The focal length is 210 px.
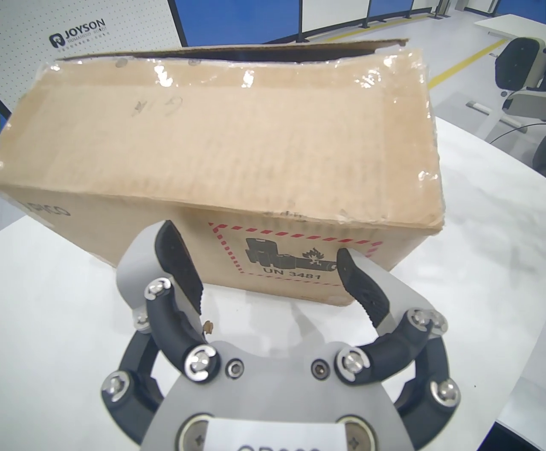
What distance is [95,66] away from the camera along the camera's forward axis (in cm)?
14.4

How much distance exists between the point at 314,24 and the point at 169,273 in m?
3.53

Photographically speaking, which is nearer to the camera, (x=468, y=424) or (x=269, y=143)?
(x=269, y=143)

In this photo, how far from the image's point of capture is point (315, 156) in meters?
0.10

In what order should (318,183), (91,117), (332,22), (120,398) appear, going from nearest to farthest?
(120,398)
(318,183)
(91,117)
(332,22)

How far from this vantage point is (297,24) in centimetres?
232.7

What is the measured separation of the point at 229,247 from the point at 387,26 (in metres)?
4.55

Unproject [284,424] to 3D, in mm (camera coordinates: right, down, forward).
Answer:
(1, 49, 47)

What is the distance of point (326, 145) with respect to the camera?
0.11 metres

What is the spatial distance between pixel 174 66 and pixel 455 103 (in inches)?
91.10

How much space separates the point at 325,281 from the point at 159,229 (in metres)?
0.13

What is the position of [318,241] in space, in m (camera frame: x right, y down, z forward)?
(0.023, 0.009, 0.113)

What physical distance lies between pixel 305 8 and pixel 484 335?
133.48 inches

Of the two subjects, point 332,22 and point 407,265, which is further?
point 332,22

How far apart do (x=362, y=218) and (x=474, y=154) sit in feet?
1.44

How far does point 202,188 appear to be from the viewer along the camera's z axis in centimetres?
10.4

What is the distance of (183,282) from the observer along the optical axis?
3.74 inches

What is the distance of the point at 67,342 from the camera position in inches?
8.47

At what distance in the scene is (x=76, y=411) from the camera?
0.18 meters

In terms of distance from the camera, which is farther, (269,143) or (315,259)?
(315,259)

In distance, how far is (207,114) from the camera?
11.9 centimetres

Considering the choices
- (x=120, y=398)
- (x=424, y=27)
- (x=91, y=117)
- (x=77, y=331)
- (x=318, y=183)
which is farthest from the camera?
(x=424, y=27)

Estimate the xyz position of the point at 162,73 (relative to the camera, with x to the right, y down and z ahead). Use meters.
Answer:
(-0.081, -0.105, 0.135)
